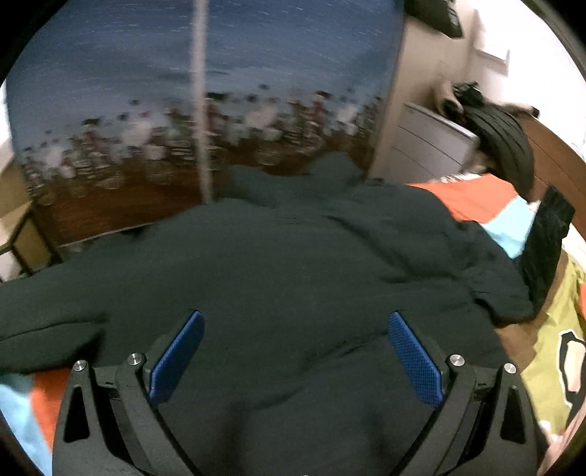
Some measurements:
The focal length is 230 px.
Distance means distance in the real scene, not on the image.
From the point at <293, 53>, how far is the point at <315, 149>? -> Approx. 37.3 cm
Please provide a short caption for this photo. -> Dark garment spread out before a robotic gripper
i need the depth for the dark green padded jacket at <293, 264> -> Approx. 24.3 cm
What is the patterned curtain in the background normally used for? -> It is normally used to cover a window or opening for privacy and to block light.
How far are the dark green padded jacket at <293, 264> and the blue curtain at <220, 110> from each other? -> Approx. 52.8 cm
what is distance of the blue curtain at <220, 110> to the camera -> Approx. 52.1 cm
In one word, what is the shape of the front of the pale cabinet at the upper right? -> Rectangular
